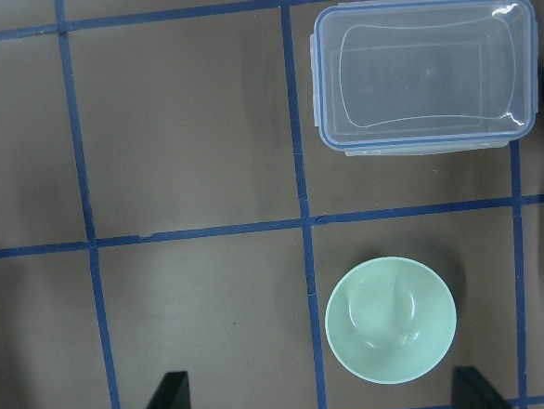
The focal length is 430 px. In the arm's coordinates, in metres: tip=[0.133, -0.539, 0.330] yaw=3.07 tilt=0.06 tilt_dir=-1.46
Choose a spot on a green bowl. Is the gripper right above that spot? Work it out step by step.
Green bowl: at (390, 313)
Spot straight below the gripper: (301, 258)
Gap right in the image: about 0.101 m
Gap up in the image: about -0.066 m
Image right, in the arm's axes = (cos(yaw), sin(yaw)) = (cos(3.07), sin(3.07)) = (-0.997, 0.072)
Image up, in the arm's axes = (-sin(yaw), cos(yaw)) = (-0.072, -0.997)
Move = gap right * image right + gap up * image up = 0.101 * (-0.997, 0.072) + (-0.066) * (-0.072, -0.997) = (-0.096, 0.073) m
New position = tip + move = (0.133, -0.539) + (-0.096, 0.073) = (0.037, -0.466) m
Length of the move = sqrt((-0.096)^2 + 0.073^2) = 0.121 m
Lined up (within 0.02 m)? 0.121 >= 0.02, so no
